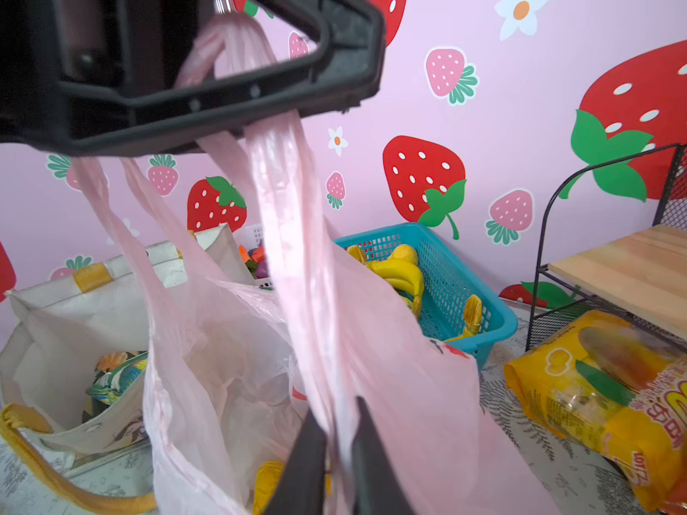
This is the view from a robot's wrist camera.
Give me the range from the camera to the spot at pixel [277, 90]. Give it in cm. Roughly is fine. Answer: The camera is 7 centimetres from the spot at pixel [277, 90].
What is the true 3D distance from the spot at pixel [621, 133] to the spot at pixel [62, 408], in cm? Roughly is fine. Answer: Around 76 centimetres, point to point.
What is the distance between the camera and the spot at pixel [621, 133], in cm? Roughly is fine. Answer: Somewhere near 36 centimetres.
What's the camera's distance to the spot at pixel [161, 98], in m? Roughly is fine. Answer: Around 0.07 metres.
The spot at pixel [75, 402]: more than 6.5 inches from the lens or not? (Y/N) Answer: Y
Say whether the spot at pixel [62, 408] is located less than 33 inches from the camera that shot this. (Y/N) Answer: Y
